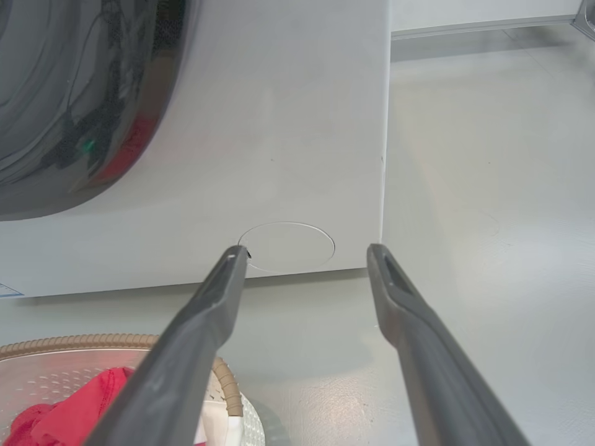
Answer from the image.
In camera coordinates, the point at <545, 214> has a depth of 0.44 m.
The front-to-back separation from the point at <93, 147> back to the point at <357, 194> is 0.08 m.
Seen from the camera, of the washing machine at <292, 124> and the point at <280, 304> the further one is the point at <280, 304>.
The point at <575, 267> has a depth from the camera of 0.38 m.
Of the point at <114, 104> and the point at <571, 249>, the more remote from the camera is the point at <571, 249>.
